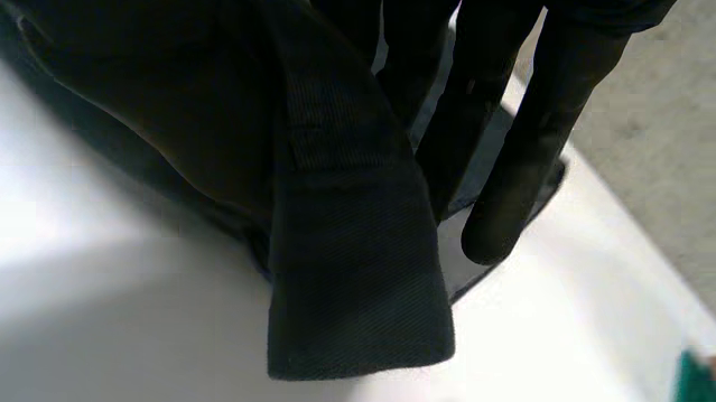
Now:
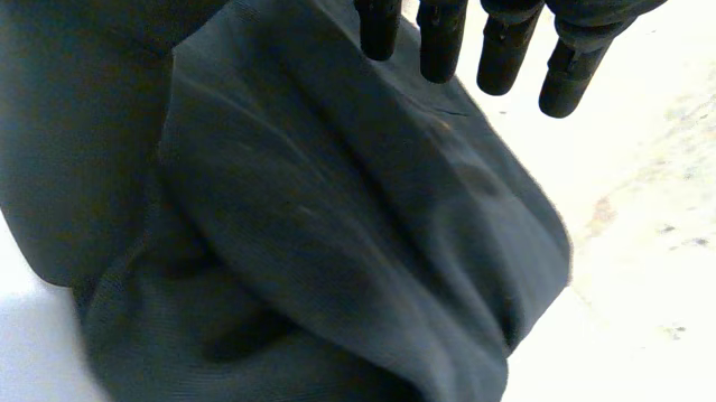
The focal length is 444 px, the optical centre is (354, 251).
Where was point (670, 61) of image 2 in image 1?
out of view
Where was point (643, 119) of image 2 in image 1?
out of view
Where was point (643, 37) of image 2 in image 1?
out of view
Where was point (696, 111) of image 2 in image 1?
out of view
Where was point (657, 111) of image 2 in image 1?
out of view
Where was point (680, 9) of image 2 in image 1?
out of view
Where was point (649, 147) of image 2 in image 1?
out of view
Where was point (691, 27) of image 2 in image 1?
out of view
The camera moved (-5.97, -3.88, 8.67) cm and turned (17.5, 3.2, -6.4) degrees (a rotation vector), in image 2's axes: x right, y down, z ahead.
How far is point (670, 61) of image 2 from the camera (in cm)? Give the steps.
Same point in image 1: out of view, so can't triangulate
Depth ~ 61.6 cm
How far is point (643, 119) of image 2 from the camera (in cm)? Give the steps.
Same point in image 1: out of view, so can't triangulate
Depth ~ 62.9 cm
